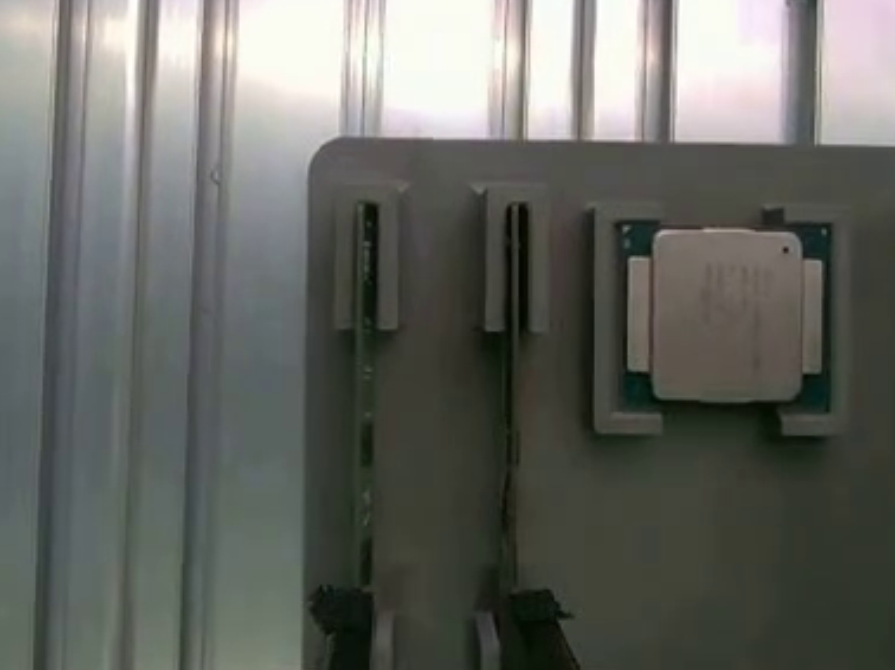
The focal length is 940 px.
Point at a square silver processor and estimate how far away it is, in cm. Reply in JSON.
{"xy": [730, 285], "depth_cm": 23.1}
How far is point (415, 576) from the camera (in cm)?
24.2
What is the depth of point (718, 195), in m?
0.246
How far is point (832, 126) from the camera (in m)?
0.253
